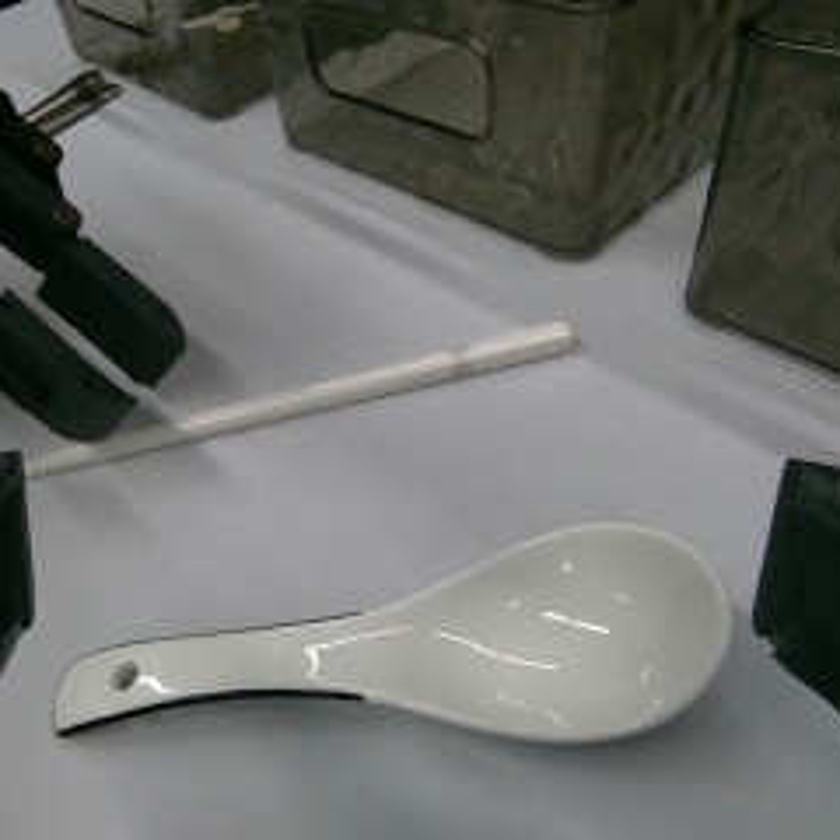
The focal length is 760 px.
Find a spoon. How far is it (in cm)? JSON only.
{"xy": [519, 645], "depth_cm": 14.6}
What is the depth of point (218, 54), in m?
0.330
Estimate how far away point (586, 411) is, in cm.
19.2
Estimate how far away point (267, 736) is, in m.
0.152
